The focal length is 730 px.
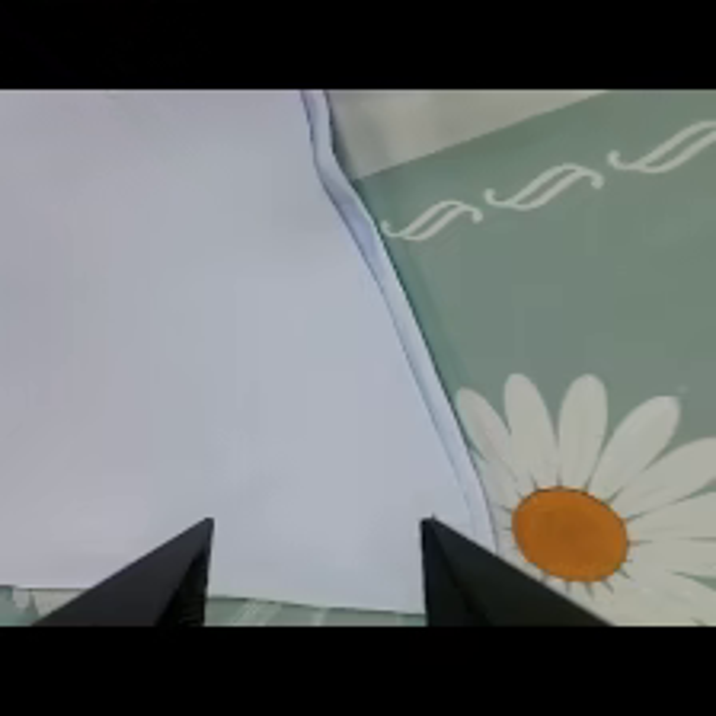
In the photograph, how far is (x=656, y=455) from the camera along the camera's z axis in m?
0.222

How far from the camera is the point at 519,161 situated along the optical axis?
20.9 centimetres

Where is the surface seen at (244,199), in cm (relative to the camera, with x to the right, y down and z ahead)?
(-2.3, -7.0, 26.0)

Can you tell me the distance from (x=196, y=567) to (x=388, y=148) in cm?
14.0

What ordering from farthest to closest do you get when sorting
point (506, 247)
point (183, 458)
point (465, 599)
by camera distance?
1. point (183, 458)
2. point (506, 247)
3. point (465, 599)

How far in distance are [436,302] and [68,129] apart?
15.9 cm

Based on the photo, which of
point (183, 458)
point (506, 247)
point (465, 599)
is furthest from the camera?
point (183, 458)

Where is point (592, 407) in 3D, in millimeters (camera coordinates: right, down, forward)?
(87, 3, 226)

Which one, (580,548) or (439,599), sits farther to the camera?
(580,548)

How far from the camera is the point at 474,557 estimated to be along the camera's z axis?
0.165 metres

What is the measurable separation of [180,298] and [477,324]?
0.392 ft

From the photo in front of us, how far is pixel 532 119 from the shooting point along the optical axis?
203 mm

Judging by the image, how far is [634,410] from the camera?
22.0 centimetres

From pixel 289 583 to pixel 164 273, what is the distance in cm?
14.4

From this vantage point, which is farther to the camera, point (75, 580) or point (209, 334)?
point (75, 580)

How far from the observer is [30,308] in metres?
0.337

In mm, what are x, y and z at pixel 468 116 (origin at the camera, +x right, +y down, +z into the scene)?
(46, -82, 213)

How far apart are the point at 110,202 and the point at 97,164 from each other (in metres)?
0.015

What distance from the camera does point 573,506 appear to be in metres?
0.243

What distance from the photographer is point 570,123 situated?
0.199 metres

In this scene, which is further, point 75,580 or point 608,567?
point 75,580

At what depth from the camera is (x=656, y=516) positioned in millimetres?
230

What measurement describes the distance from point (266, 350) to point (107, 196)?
0.290ft
